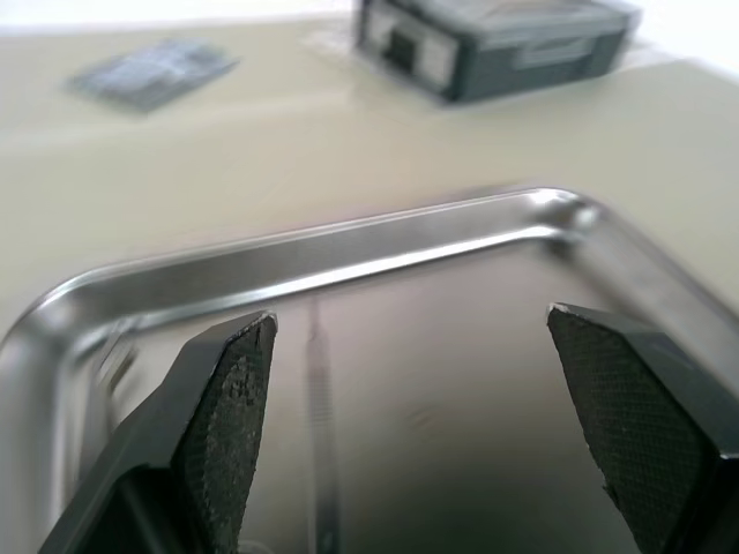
The estimated depth of point (34, 339) from the camera is 180 mm.
Measured from the camera, the farther of point (359, 281) and point (579, 225) is point (579, 225).
Between point (627, 276) and point (148, 91), the one more in the foreground is point (627, 276).
The depth of point (704, 324) is 228 mm.
From the lens, point (415, 92) is about 431 mm away.
The vector from point (415, 92) to point (148, 91) has a length of 237 mm.
